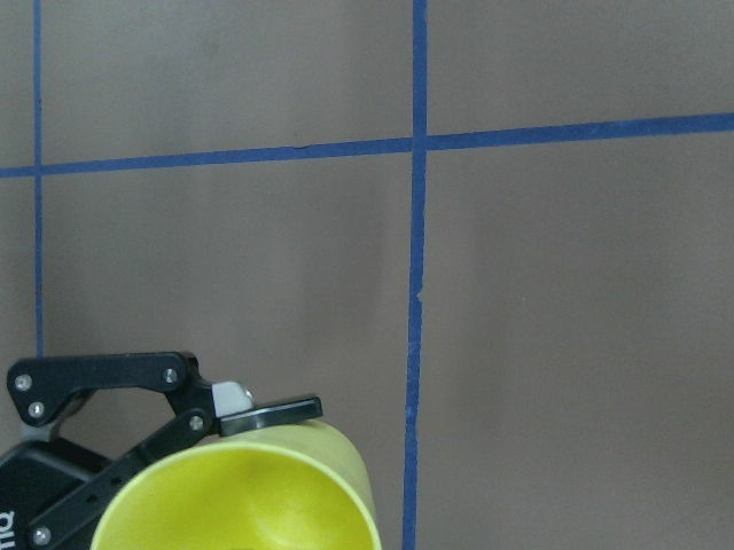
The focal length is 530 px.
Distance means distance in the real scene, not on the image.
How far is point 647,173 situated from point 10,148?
22.82 inches

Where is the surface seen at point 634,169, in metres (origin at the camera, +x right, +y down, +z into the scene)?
(0.155, -0.060, 0.306)

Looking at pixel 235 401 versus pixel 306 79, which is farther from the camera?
pixel 306 79

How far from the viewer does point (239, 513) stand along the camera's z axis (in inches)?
8.61

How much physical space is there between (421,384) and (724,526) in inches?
7.44

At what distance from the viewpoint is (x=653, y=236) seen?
0.996 ft

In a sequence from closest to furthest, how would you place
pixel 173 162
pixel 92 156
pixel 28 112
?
pixel 173 162
pixel 92 156
pixel 28 112

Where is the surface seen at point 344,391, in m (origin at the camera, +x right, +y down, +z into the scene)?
(-0.017, 0.087, 0.389)

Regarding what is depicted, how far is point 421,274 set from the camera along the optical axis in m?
0.361

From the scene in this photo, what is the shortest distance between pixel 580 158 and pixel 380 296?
6.19 inches

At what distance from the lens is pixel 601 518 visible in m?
0.319

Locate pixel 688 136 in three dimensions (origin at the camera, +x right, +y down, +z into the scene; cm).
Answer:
(18.0, -7.6, 29.5)

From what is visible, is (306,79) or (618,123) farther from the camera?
(306,79)

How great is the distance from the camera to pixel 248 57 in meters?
0.413

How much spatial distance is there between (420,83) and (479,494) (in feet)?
0.912

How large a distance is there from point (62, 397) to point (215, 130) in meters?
0.281

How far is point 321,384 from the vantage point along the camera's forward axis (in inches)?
15.62

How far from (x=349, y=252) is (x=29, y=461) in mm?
235

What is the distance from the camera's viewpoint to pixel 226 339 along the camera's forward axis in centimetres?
43.2

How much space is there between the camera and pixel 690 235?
0.971ft

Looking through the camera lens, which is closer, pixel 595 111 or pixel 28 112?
pixel 595 111

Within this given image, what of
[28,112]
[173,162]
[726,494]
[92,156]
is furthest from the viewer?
[28,112]

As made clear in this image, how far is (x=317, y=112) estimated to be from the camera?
39.0cm
